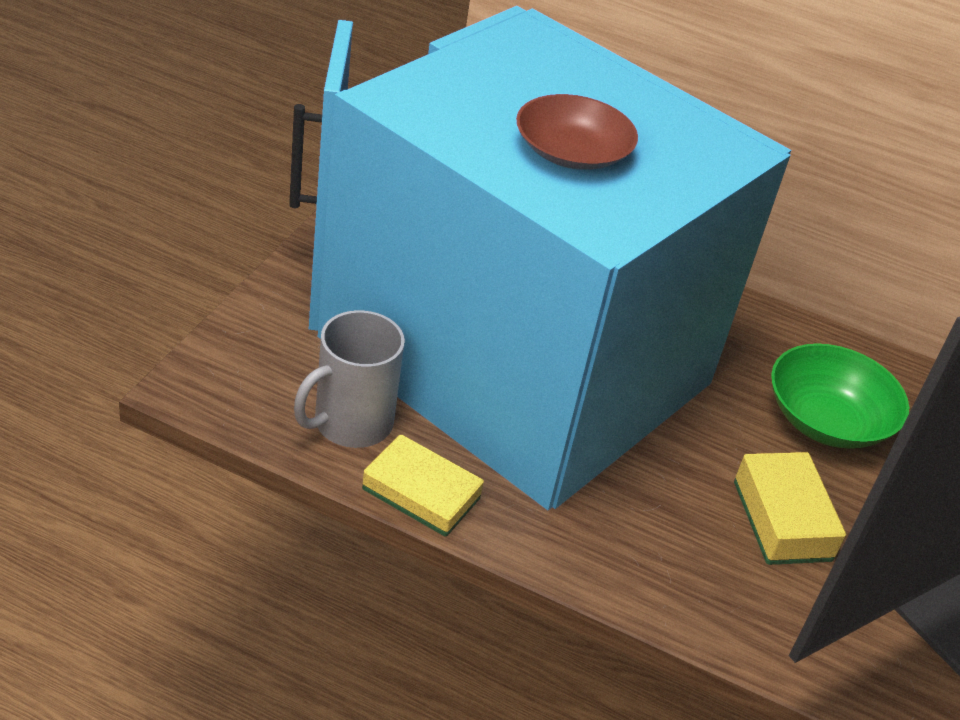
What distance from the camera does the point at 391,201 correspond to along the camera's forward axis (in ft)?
3.90

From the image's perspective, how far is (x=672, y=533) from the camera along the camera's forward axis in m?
1.24

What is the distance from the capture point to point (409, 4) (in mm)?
3201

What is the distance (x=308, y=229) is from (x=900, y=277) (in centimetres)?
77.5

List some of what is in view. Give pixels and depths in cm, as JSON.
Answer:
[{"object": "sponge", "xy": [422, 485], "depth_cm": 120.4}]

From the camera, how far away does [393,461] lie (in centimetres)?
122.1

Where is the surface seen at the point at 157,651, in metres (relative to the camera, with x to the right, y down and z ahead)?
(-0.434, 0.392, 1.792)

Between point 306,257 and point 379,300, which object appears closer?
point 379,300

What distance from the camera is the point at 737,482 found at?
50.74 inches

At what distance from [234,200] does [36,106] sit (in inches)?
19.35

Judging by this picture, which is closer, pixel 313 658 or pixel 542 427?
pixel 542 427

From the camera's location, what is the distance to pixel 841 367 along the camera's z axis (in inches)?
55.40

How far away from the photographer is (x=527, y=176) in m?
1.12

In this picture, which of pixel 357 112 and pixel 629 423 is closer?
pixel 357 112

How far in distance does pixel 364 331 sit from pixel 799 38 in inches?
27.45

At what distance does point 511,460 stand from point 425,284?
183 millimetres

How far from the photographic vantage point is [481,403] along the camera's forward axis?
1.23 m

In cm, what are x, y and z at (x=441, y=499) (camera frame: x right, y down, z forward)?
(-3.5, 12.5, 119.5)
